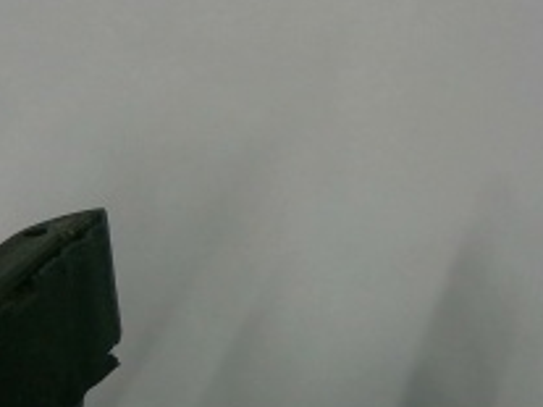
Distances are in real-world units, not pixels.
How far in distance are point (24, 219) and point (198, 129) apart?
4.9 centimetres

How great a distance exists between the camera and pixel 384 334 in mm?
140

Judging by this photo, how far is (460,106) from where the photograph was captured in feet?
0.57

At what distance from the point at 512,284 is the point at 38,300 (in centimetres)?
12.1

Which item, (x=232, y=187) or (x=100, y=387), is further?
(x=232, y=187)

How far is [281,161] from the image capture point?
161 mm

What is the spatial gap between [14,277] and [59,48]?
11.9 centimetres

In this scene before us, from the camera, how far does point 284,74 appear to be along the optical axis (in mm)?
176

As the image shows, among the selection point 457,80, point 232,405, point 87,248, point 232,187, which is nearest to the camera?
point 87,248

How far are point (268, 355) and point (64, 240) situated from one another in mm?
69

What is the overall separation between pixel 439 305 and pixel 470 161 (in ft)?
0.16

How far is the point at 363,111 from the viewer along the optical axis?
17.1 centimetres

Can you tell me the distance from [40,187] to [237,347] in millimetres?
65

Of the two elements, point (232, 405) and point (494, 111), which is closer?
point (232, 405)

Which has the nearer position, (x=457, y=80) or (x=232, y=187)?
(x=232, y=187)

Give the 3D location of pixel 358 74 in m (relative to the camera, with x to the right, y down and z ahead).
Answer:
(0.027, -0.040, 0.178)

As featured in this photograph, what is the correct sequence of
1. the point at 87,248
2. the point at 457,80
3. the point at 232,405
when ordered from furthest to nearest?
the point at 457,80, the point at 232,405, the point at 87,248

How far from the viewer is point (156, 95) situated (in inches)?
6.61

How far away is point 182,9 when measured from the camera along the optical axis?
0.18m

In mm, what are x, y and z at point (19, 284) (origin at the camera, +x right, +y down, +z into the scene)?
(-30, 10, 72)

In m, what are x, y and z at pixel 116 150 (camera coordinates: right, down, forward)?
(-0.041, -0.014, 0.159)

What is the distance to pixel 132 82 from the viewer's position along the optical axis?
0.17m

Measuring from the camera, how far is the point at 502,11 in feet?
0.65
